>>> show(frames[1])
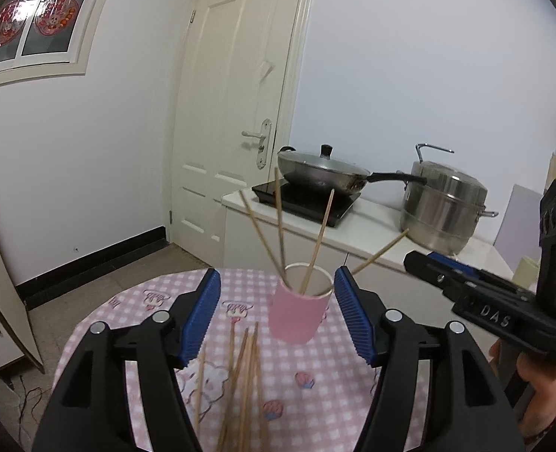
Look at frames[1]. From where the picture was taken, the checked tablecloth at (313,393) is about 9.9in away.
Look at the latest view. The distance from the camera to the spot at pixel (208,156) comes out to 51.7in.
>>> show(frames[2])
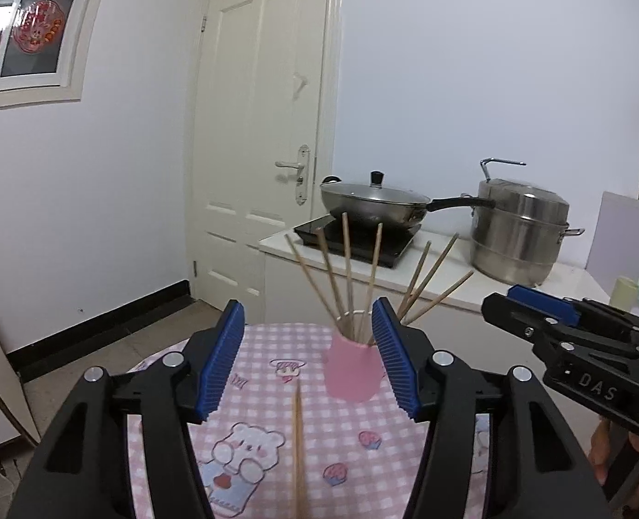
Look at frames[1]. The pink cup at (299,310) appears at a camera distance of 11.7in.
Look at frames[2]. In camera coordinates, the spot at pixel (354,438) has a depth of 11.9in.
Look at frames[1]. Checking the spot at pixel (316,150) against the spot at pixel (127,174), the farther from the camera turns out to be the spot at pixel (127,174).
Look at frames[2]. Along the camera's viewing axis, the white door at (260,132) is 47.2in out.
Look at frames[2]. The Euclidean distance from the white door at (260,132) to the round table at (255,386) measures 44.9in.
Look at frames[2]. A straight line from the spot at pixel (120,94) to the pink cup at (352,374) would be 62.8in long.
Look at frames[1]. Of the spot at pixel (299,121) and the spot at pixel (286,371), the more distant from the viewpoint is the spot at pixel (299,121).
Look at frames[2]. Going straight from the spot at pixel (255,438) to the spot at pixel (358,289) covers 15.7in.
